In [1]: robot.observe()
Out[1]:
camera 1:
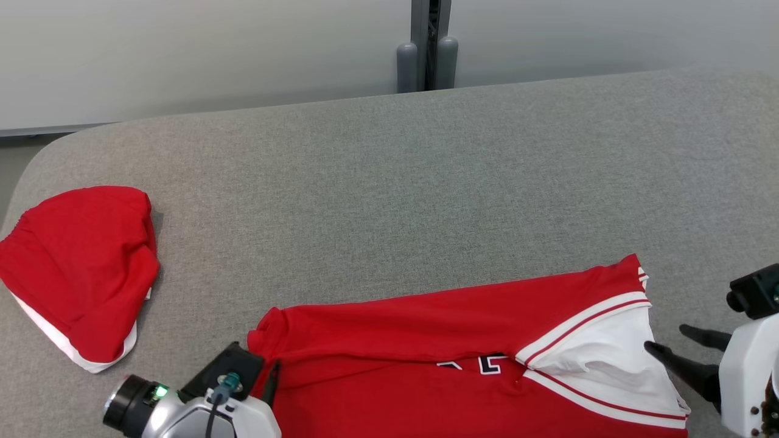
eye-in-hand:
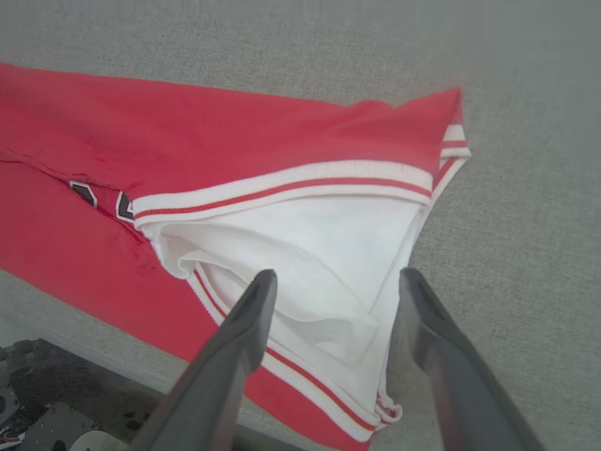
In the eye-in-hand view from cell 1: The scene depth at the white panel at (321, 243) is 15.4 cm.
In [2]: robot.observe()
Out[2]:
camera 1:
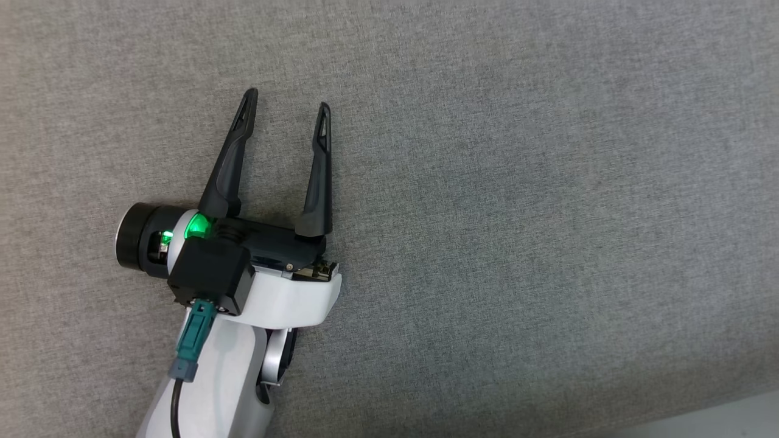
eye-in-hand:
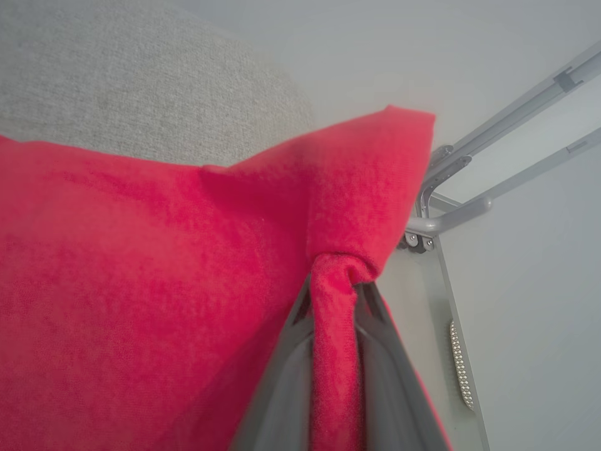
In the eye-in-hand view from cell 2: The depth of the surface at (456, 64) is 55.2 cm.
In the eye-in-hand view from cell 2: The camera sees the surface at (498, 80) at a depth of 58.0 cm.
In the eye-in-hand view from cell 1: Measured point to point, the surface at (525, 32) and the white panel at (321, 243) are 17.6 cm apart.
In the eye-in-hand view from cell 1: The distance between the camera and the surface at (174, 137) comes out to 19.4 cm.
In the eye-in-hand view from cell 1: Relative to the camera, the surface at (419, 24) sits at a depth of 18.1 cm.
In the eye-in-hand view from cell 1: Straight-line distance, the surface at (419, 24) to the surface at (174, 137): 16.5 cm.
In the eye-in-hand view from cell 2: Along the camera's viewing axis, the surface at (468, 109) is 65.3 cm out.
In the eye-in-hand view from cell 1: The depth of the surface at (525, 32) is 16.7 cm.
